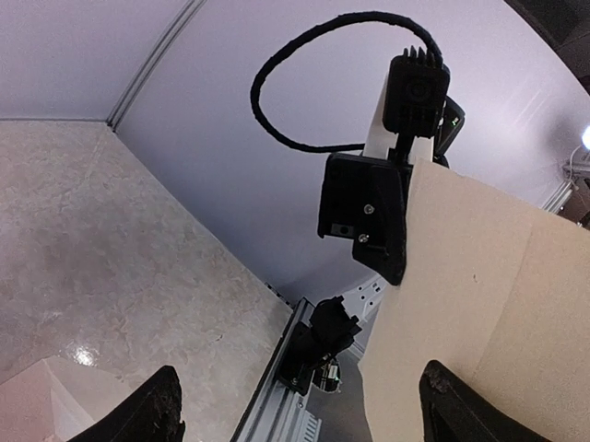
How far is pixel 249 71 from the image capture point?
0.727m

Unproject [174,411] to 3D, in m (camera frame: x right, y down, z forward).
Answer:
(-0.039, 0.060, 0.087)

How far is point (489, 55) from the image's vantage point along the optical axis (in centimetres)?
60.3

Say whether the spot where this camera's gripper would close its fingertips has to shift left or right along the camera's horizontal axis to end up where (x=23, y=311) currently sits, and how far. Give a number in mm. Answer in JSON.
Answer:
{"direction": "left", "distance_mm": 325}

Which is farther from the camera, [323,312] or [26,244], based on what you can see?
[323,312]

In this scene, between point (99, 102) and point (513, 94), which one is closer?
point (513, 94)

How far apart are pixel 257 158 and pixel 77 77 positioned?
0.488 meters

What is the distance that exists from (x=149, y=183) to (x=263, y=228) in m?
0.298

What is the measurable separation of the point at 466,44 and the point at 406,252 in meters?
0.699

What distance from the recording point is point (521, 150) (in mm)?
633

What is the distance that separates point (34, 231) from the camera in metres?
0.370

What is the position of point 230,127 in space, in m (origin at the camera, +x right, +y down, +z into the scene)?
(-0.162, -0.231, 0.766)

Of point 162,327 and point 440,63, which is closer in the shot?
point 440,63

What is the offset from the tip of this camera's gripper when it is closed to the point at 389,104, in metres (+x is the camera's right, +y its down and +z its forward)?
(0.054, -0.120, 0.084)

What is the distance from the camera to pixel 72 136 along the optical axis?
59.7 cm

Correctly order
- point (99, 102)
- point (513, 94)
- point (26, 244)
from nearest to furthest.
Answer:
point (26, 244), point (513, 94), point (99, 102)

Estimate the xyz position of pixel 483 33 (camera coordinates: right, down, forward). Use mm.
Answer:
(444, -445, 593)

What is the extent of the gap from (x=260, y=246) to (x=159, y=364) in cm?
45.7

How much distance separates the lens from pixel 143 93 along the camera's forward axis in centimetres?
79.6

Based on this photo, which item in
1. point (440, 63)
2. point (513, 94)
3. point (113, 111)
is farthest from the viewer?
point (113, 111)

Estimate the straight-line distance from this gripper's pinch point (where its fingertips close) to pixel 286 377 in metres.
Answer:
0.487

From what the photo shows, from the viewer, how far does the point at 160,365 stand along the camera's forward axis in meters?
0.385

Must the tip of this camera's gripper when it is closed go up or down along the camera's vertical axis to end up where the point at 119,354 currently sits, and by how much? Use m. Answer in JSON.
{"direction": "down", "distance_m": 0.118}

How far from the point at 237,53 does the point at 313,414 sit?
0.803 m

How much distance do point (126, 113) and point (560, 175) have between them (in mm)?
1178

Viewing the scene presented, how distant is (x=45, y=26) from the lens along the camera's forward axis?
408mm

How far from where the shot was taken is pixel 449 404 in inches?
2.83
